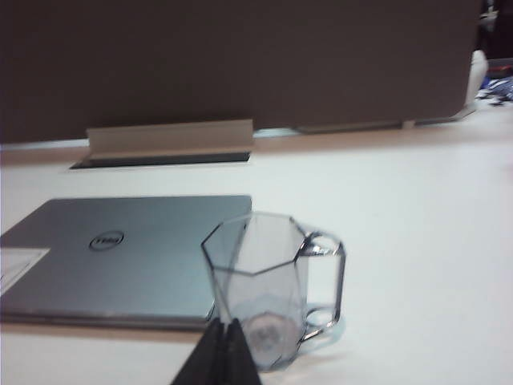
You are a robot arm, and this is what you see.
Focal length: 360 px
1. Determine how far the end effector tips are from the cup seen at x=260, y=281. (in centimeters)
15.4 cm
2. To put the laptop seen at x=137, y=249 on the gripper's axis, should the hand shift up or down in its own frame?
down
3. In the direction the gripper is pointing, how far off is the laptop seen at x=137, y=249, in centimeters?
26.1 cm
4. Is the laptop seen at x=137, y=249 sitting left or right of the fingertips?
left
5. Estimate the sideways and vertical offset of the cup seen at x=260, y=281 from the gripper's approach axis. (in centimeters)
right by 0.6 cm, down by 10.0 cm
